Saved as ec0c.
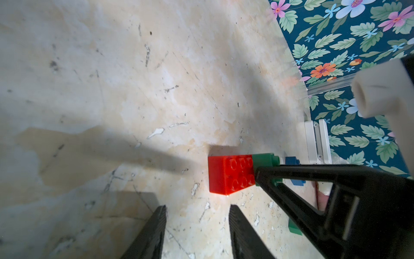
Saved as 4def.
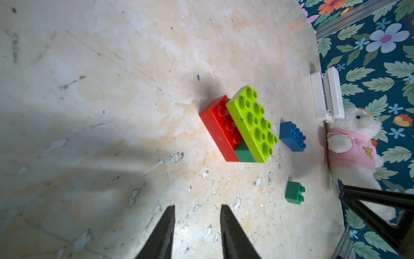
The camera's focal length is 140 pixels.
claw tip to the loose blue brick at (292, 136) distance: 233 millimetres
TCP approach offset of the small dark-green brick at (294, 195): 109 millimetres
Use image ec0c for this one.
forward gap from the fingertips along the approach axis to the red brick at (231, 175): 35 millimetres
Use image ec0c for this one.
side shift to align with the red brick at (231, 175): right by 28 millimetres
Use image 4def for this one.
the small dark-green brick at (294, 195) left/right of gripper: right
